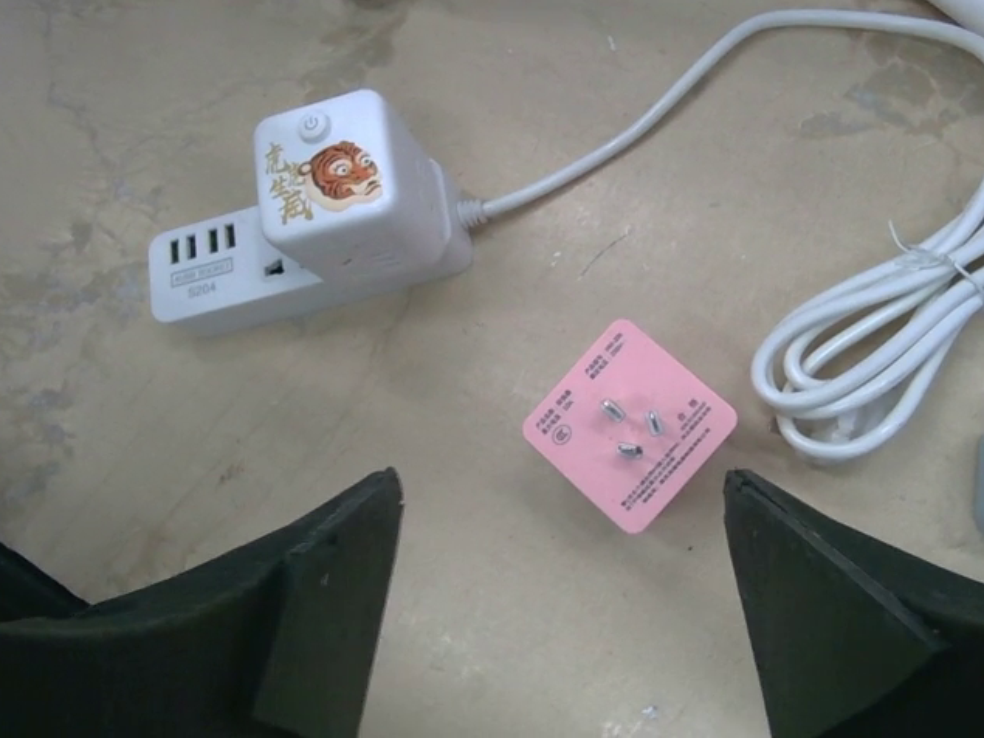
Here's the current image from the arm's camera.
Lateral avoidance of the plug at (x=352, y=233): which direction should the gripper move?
right
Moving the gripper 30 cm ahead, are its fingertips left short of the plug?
no
